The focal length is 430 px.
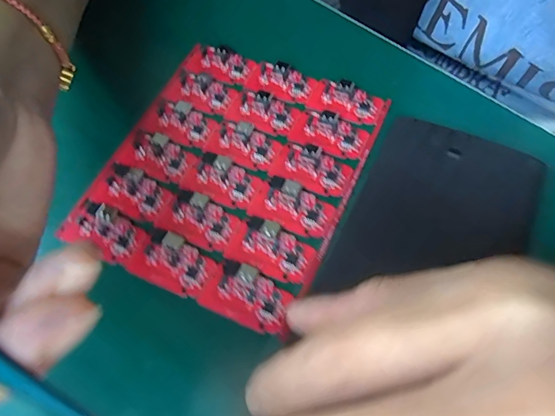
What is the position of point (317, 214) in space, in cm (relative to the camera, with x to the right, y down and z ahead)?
(1.8, 0.3, 18.9)

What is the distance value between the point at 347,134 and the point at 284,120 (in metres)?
0.03

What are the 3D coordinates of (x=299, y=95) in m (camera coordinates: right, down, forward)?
(0.012, -0.059, 0.222)

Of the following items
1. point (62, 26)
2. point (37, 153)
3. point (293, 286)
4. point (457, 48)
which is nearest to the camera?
point (37, 153)

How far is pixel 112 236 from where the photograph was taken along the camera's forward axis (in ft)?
0.62

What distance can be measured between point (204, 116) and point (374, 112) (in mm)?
87

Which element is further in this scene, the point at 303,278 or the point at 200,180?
the point at 200,180

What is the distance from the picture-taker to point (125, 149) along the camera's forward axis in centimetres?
21.3

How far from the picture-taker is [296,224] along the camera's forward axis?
18.8cm

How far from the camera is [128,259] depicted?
0.607 ft

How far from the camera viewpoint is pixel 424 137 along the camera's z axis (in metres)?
0.20

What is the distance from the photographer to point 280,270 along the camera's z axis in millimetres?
178

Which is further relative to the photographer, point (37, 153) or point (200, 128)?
point (200, 128)

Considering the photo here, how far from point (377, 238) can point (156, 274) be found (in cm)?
9.6

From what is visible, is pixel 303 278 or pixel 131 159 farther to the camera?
pixel 131 159

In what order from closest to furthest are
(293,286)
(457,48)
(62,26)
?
(293,286)
(62,26)
(457,48)

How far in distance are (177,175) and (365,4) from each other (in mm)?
140

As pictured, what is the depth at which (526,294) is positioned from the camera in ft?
0.29

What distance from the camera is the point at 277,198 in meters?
0.19

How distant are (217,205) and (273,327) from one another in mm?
61

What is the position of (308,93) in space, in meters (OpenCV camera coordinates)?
(0.016, -0.060, 0.223)

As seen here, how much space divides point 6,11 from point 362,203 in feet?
0.53

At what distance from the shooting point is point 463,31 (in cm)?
22.8
